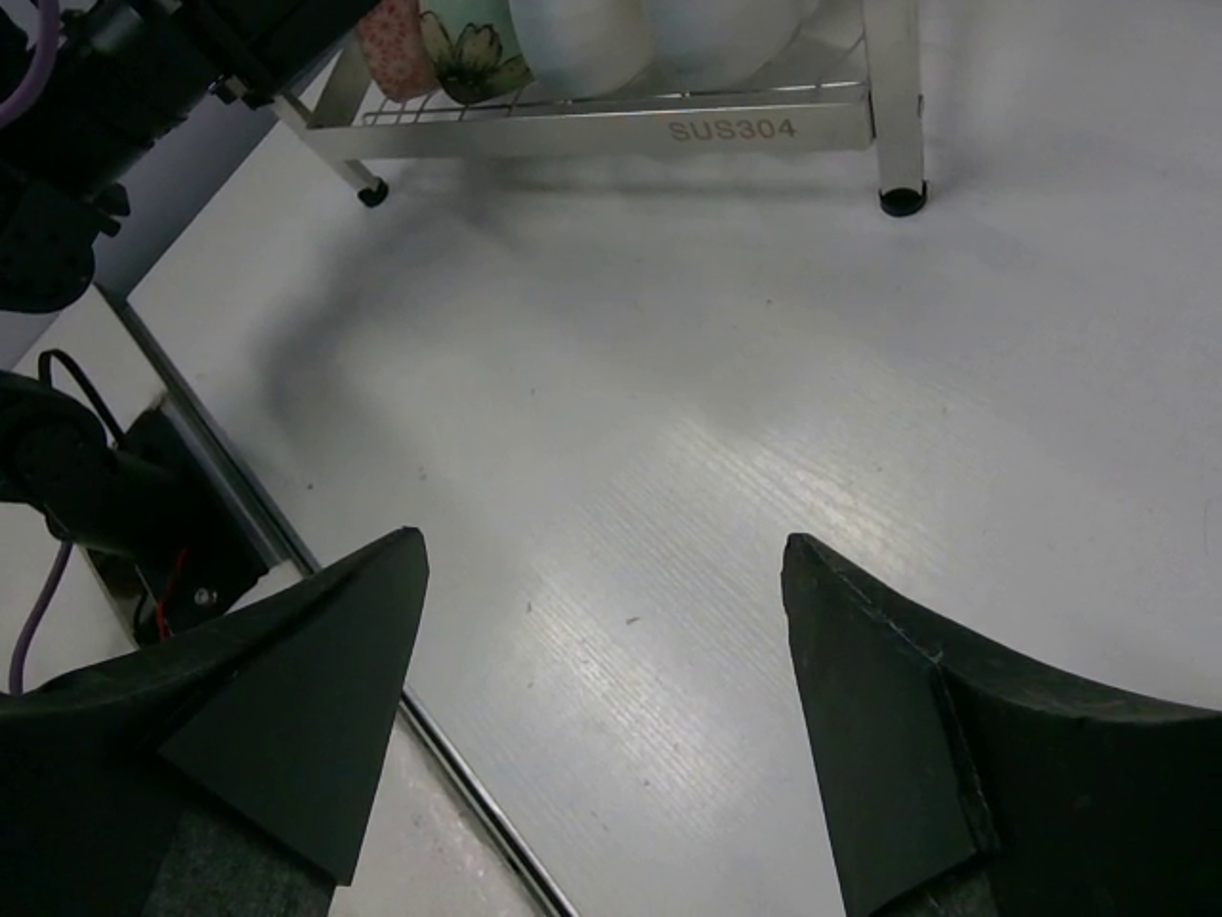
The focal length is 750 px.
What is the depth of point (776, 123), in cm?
35.9
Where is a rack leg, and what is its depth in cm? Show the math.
Position in the image: (892, 39)
Edges: (873, 109), (921, 106)
Apparent size = √((921 − 873)² + (109 − 106)²) = 48 px
Real size ≈ 2.0 cm
Distance = focal length × real size ÷ apparent size = 750 × 2.0 ÷ 48 = 31.2 cm
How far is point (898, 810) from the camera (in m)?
0.084
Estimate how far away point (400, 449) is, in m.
0.465
